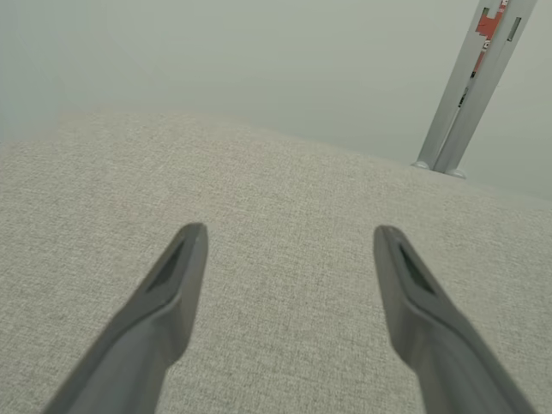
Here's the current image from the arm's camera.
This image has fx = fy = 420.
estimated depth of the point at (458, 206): 359 millimeters.
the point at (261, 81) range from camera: 721 millimeters.
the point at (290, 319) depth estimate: 225 millimeters.
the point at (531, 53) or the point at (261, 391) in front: The point at (261, 391).
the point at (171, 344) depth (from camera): 80 millimeters.
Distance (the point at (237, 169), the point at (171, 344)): 276 millimeters.
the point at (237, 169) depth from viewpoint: 349 millimeters.
